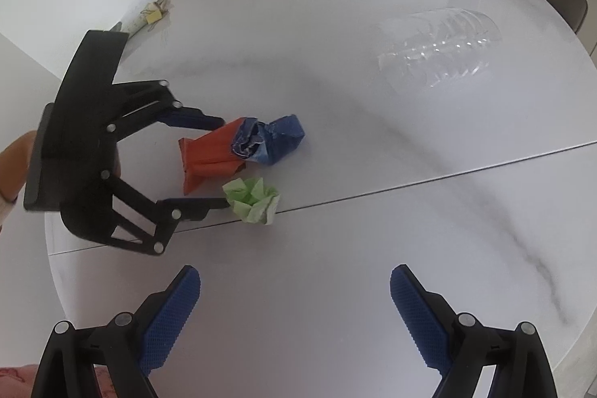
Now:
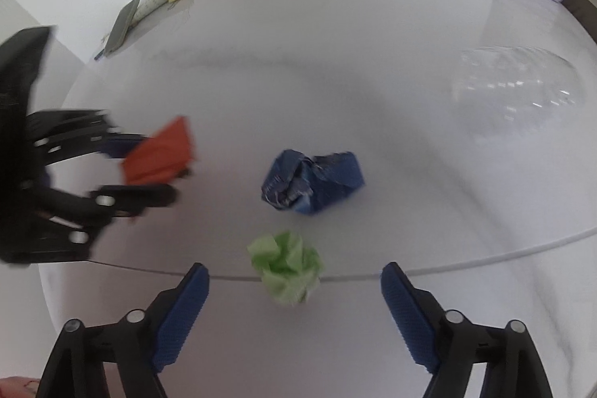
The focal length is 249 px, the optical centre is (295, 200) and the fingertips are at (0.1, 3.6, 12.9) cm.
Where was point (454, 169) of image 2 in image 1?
[380, 116]
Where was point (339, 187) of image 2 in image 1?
[288, 140]
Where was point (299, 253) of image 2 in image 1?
[261, 186]
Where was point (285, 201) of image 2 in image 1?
[246, 148]
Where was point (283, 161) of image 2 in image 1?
[244, 126]
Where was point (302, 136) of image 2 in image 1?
[262, 113]
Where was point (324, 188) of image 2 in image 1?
[278, 145]
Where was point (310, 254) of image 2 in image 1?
[269, 187]
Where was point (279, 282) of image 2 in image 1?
[247, 208]
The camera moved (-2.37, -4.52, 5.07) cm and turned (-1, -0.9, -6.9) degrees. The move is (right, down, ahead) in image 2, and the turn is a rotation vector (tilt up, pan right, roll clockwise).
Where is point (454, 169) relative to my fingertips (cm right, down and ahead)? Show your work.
In image 1: (380, 116)
Lens distortion: too large to triangulate
Depth ≈ 14.4 cm
Right of the camera ≈ 10.9 cm
Down from the camera ≈ -2.2 cm
From the fingertips = (right, down, depth) - fingertips = (10.9, -2.2, 14.4) - (0.1, 3.6, 12.9) = (10.8, -5.8, 1.5) cm
Between the fingers? no
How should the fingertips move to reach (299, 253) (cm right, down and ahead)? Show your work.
In image 1: (261, 186)
Lens distortion: small
Corrected for the turn = (261, 186) rotated by (1, 0.9, 6.9) degrees = (267, 178)
Disparity in y = 178 - 253 = -75 px
Pixels from centre = 178 - 200 = -22 px
Depth = (focal length · move down - pixels from centre · move ahead) / disparity = (249 · (-4.52) - (-22) · 5.07) / (-75) = (-1125.48 - (-111.54)) / (-75) = -1013.94 / (-75) = 13.5 cm
Right of the camera = (x - centre x) · depth / focal length = (299 - 295) · 13.5 / 249 = 0.2 cm
Down from the camera = (y - centre y) · depth / focal length = (253 - 200) · 13.5 / 249 = 2.9 cm
From the fingertips = (right, down, depth) - fingertips = (0.2, 2.9, 13.5) - (0.1, 3.6, 12.9) = (0.1, -0.7, 0.6) cm
Between the fingers? maybe
